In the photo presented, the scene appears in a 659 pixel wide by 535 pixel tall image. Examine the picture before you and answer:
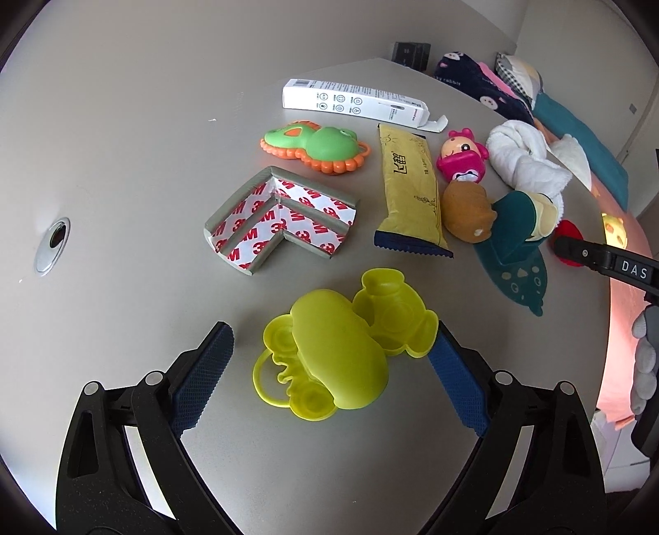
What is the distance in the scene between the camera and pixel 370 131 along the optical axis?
21.2cm

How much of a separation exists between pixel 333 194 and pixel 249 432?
124mm

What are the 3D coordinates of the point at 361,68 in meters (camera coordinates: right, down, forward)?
(0.049, -0.313, 0.321)

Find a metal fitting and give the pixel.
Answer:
[54,245]

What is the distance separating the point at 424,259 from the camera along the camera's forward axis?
0.15m

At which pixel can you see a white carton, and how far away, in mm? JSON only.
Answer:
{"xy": [354, 101], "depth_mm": 210}

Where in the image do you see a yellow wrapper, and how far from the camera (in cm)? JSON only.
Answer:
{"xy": [410, 184], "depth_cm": 15.3}

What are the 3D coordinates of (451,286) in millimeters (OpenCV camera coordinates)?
(72, 15, 140)

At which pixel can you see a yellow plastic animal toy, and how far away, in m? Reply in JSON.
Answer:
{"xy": [333, 354], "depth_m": 0.089}

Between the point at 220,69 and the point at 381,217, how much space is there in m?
0.25

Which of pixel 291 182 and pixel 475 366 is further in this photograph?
pixel 291 182

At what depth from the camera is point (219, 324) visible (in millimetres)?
103

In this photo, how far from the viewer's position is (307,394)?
0.291ft

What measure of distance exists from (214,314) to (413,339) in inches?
3.82

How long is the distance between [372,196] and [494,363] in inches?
5.31

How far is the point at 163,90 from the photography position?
173 millimetres

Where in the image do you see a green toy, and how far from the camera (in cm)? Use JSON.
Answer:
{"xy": [316, 145], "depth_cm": 15.6}

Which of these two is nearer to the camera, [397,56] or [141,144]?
[141,144]

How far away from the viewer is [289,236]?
133mm

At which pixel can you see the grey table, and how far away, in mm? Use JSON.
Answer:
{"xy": [124, 165], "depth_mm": 176}

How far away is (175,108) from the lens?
20.0 centimetres

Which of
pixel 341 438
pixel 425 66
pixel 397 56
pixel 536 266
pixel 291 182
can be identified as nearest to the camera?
pixel 341 438

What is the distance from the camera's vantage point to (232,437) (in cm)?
9.1
